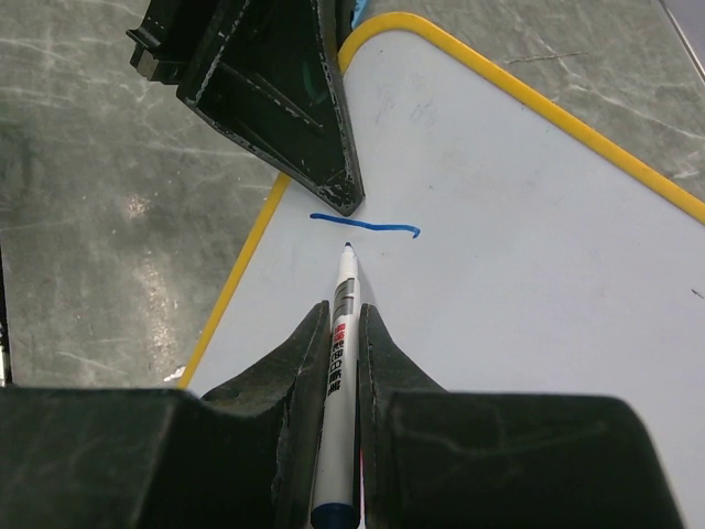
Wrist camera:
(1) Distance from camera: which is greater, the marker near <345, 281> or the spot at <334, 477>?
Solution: marker near <345, 281>
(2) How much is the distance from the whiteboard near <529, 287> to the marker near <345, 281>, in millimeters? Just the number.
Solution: 84
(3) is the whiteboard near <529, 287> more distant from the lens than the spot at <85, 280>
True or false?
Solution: false
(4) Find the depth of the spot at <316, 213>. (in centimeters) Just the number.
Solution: 20.7
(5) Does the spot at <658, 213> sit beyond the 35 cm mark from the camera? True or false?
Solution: false
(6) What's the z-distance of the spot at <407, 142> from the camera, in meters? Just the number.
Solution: 0.183
